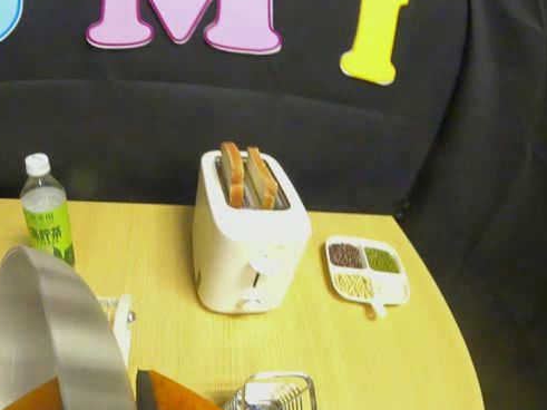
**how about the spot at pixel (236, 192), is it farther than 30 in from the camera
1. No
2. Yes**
1. No

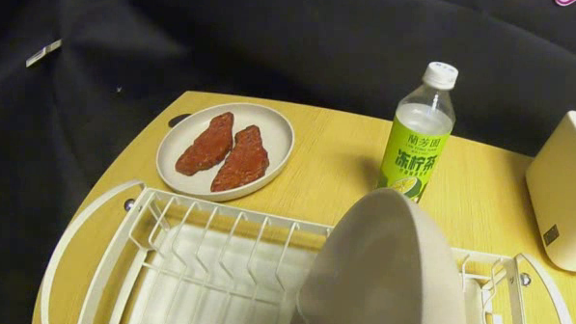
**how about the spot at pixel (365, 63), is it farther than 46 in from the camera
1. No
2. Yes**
1. No

